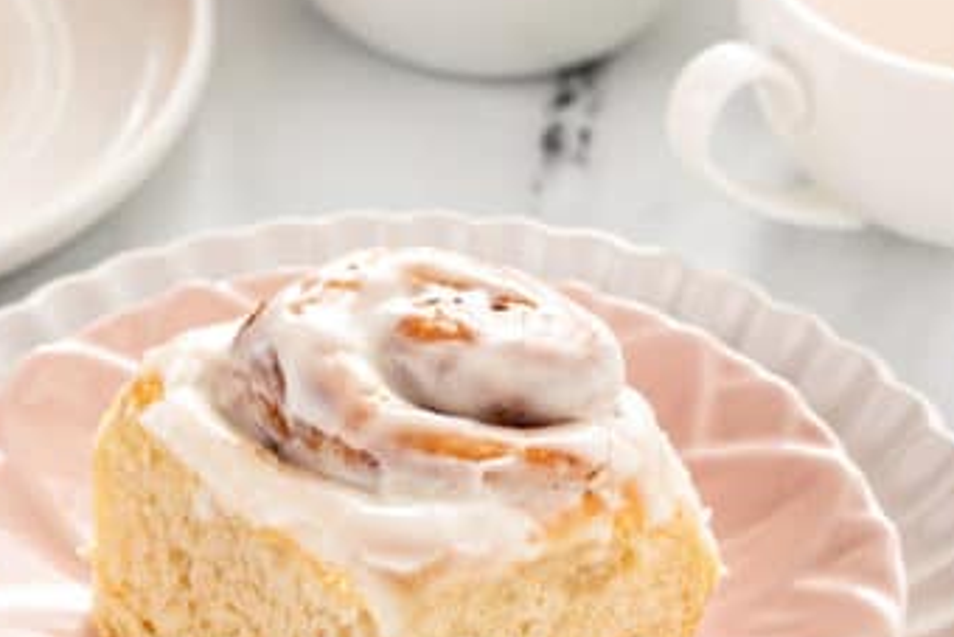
more distant of the spot at column 568, row 197 / the spot at column 601, row 531: The spot at column 568, row 197.
spatial distance the spot at column 601, row 531 to the cinnamon roll @ column 397, row 526: 0.036 meters.
camera-to-cinnamon roll @ column 397, row 526 distance: 0.639 meters.
